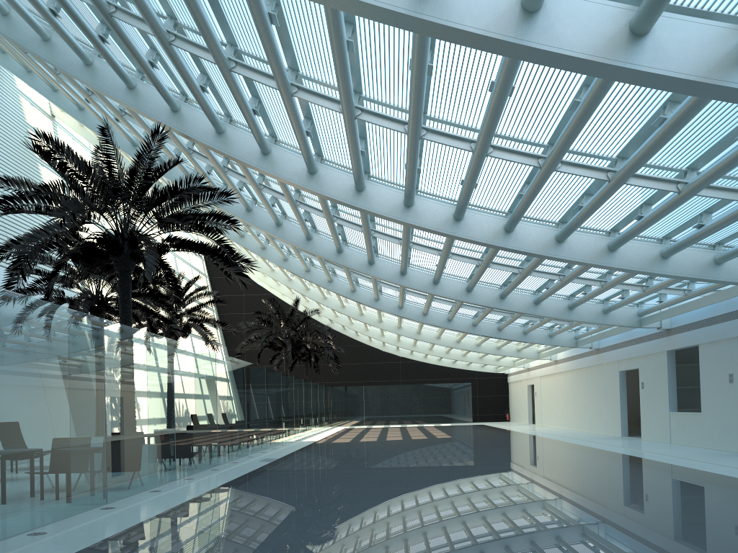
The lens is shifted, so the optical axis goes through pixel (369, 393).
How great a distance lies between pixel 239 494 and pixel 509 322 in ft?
46.4

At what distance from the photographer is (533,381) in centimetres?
3467

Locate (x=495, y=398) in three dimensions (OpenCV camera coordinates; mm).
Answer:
(8504, 352, 42245)

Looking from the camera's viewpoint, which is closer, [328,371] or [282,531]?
[282,531]

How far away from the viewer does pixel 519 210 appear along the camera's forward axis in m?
10.4

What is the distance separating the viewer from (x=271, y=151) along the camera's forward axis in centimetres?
1180

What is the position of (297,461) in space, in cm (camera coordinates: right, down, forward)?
(-181, 171, 1585)

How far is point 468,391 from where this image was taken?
41016 millimetres

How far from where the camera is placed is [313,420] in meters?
31.9

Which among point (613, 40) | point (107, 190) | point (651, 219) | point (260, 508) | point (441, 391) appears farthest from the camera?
point (441, 391)

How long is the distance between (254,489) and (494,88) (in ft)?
22.6

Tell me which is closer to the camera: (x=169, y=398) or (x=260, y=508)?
(x=260, y=508)

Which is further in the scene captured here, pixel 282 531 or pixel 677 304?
pixel 677 304

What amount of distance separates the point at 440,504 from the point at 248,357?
118 ft

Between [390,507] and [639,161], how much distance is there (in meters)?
5.35

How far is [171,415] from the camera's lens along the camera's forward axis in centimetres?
1162

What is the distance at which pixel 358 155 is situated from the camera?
1010cm

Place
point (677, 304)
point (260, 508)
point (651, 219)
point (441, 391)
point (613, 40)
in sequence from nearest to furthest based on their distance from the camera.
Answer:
point (613, 40) < point (260, 508) < point (651, 219) < point (677, 304) < point (441, 391)

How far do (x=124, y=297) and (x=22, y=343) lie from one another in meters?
5.65

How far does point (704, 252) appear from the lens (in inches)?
451

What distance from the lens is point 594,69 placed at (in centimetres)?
557

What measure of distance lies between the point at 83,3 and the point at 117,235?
146 inches

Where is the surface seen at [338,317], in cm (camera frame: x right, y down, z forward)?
(-176, -434, 3614)
